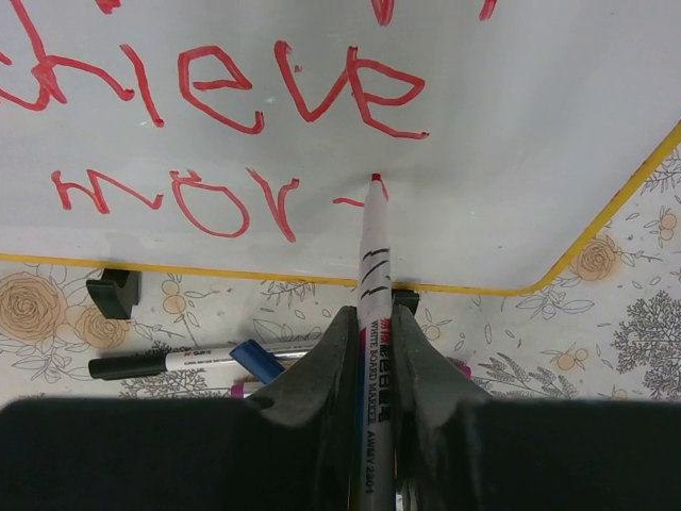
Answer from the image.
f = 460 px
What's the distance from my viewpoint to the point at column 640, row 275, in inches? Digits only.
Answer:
10.6
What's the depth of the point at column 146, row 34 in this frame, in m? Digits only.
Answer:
0.133
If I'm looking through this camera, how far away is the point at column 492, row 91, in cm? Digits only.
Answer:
14.0
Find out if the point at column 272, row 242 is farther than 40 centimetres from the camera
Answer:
No.
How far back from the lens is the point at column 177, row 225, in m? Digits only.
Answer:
0.210
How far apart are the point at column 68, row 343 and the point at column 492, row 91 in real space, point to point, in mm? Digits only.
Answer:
261
